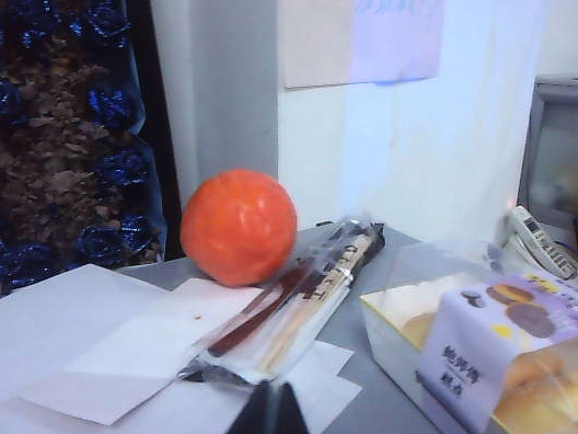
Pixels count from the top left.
Measured left/right from the fingertips, the orange ball @ column 237, row 228 sits 4.6 centimeters left.
Along the tool axis, the orange ball @ column 237, row 228 sits beyond the tool tip by 19.2 centimeters.
